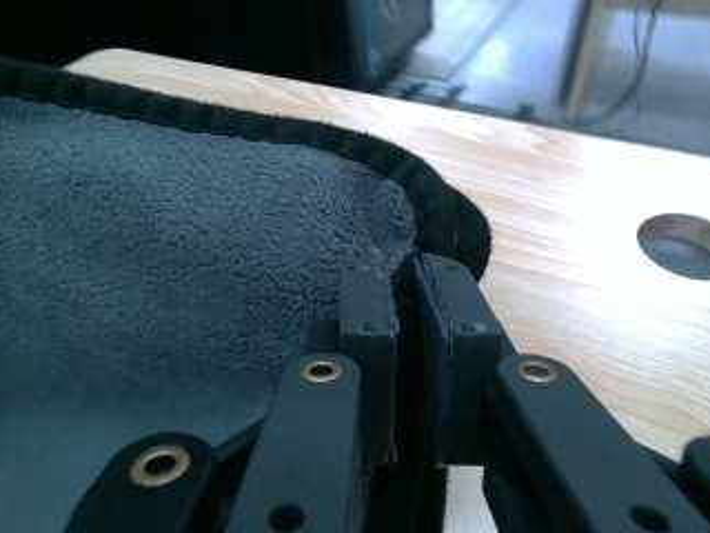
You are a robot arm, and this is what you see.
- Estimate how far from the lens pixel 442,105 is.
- 1608 millimeters
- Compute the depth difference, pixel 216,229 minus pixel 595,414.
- 66 millimeters
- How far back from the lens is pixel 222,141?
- 125 millimeters
